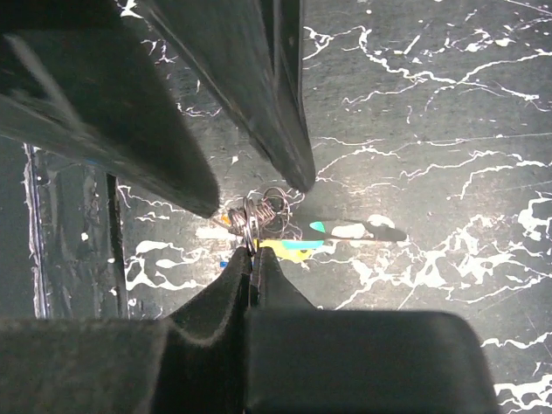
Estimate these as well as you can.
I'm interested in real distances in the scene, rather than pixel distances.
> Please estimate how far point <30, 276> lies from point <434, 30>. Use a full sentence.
The distance of point <30, 276> from point <434, 30> is about 0.376 m.
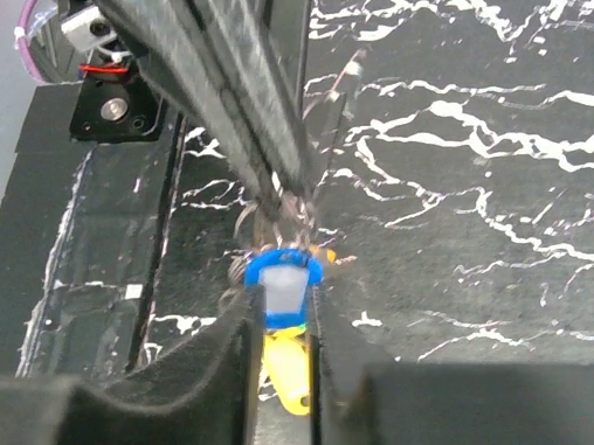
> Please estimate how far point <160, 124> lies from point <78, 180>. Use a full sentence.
The distance of point <160, 124> from point <78, 180> is about 0.071 m.
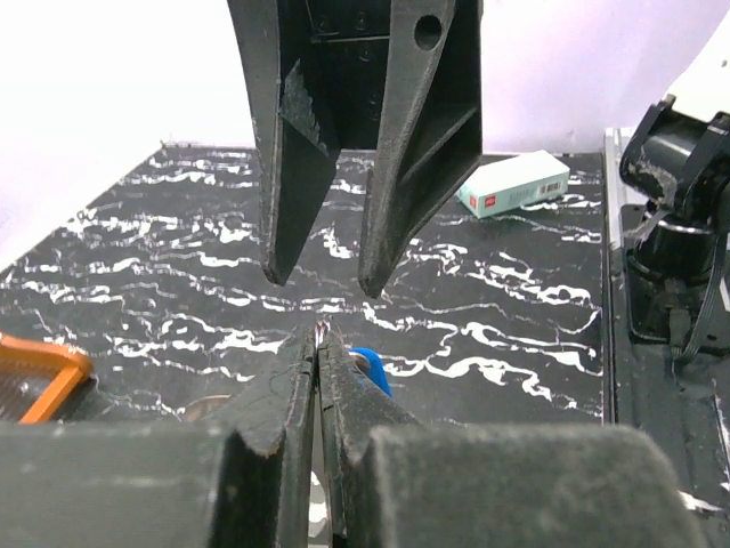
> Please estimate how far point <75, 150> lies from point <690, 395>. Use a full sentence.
The distance of point <75, 150> from point <690, 395> is about 0.808 m.
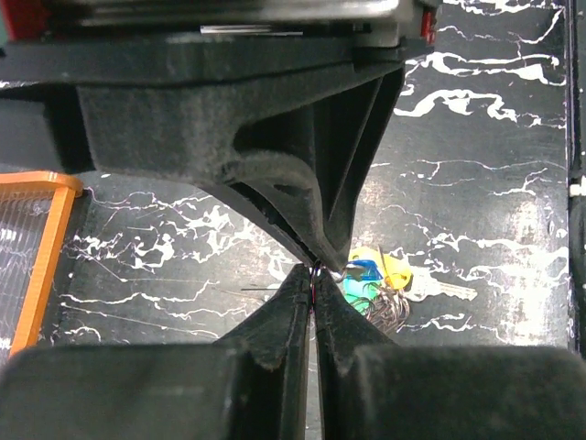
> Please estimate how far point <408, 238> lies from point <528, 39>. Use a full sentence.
The distance of point <408, 238> from point <528, 39> is about 0.198 m.
